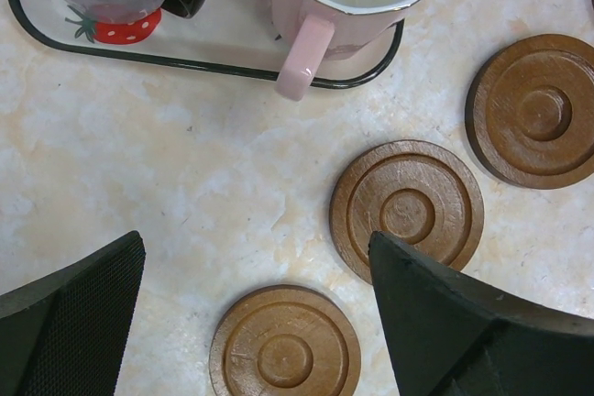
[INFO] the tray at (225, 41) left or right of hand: left
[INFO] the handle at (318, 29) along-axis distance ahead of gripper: 4 inches
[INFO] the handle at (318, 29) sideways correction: right by 1 inch
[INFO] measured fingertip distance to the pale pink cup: 4 inches
